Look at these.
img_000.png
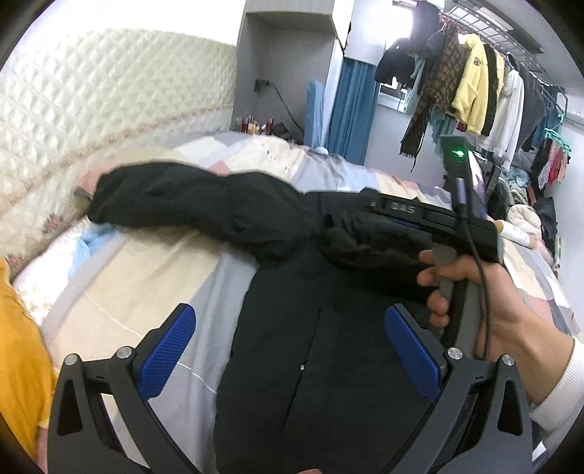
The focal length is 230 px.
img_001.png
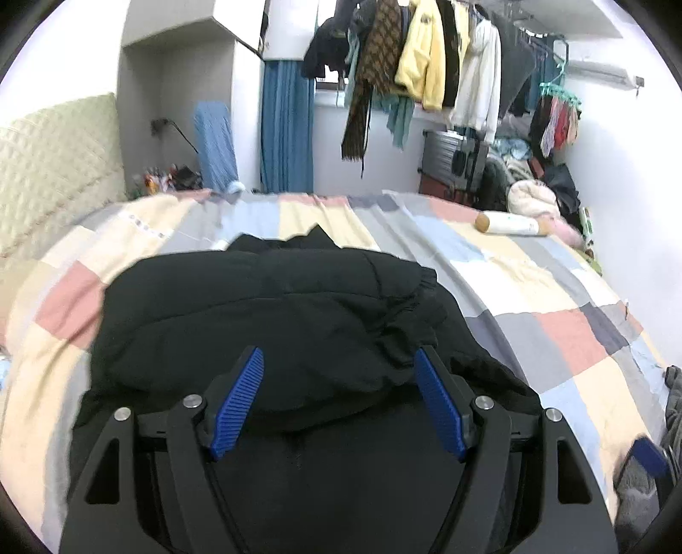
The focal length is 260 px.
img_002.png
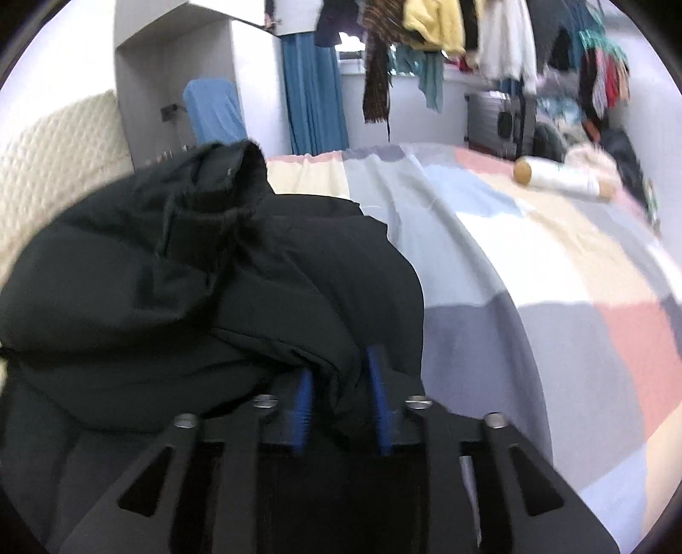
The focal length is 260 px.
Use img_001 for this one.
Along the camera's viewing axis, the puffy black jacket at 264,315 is 0.201 m out.
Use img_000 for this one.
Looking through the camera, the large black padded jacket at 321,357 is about 0.206 m away.
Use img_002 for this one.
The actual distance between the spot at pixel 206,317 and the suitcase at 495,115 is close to 1.784 m.
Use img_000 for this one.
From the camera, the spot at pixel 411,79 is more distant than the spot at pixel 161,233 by 0.844 m.
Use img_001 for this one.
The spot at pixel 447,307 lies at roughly 0.305 m from the camera.
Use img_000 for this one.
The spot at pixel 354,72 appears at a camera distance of 1.526 m.
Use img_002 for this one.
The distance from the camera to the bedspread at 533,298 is 0.198 m.
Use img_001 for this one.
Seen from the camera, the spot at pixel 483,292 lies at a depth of 0.481 m.
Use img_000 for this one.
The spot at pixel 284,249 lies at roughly 0.333 m from the camera.
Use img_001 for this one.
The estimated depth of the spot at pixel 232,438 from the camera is 0.070 m.
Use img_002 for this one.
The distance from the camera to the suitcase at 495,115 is 1.138 m.
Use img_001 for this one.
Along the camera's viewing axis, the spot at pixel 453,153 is 1.555 m out.
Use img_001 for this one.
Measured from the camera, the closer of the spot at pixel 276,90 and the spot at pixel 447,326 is the spot at pixel 447,326.
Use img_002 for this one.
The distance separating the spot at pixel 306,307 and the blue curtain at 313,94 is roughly 1.897 m.
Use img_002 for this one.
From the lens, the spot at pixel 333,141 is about 1.718 m away.
